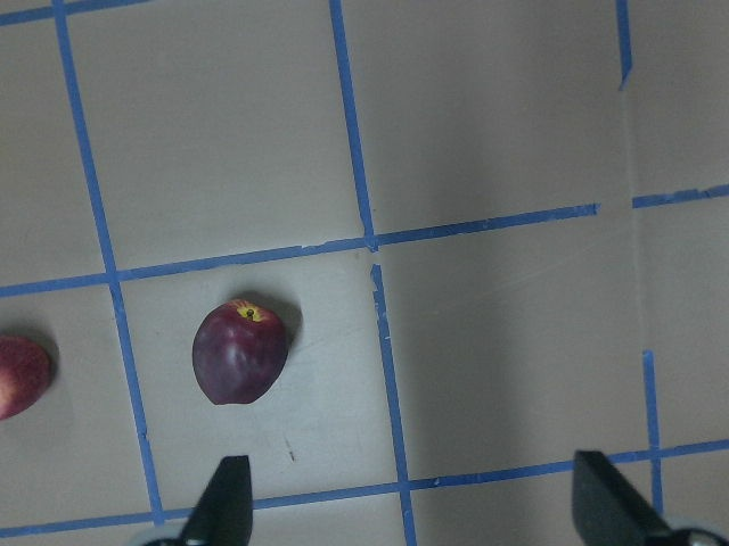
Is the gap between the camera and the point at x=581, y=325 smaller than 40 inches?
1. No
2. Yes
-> 2
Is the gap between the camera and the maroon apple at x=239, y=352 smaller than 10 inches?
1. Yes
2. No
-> 2
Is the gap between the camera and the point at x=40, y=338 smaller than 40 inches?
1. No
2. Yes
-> 2
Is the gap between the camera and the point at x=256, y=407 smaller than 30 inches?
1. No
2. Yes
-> 2
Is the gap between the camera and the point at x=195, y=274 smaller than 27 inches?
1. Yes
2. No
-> 1
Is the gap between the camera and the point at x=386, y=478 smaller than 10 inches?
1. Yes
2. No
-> 2
